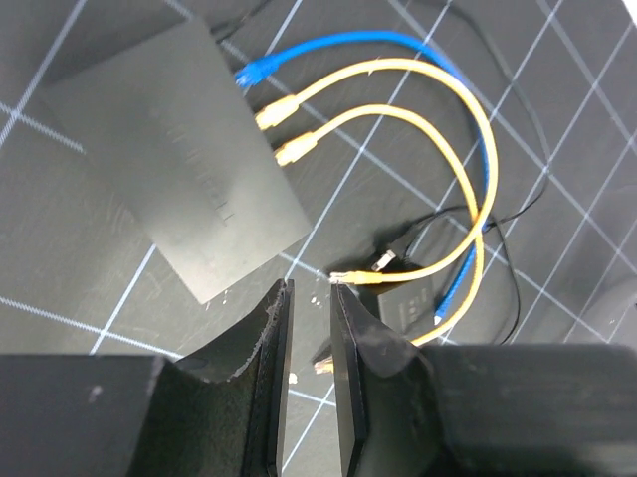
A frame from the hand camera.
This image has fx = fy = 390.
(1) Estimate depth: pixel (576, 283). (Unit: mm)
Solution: 507
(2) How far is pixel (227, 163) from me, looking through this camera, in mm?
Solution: 257
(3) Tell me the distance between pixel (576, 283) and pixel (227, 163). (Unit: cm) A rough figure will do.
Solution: 48
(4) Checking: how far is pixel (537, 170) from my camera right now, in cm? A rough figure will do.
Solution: 42
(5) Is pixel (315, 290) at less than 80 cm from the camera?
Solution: Yes
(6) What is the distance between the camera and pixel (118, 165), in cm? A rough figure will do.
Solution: 23
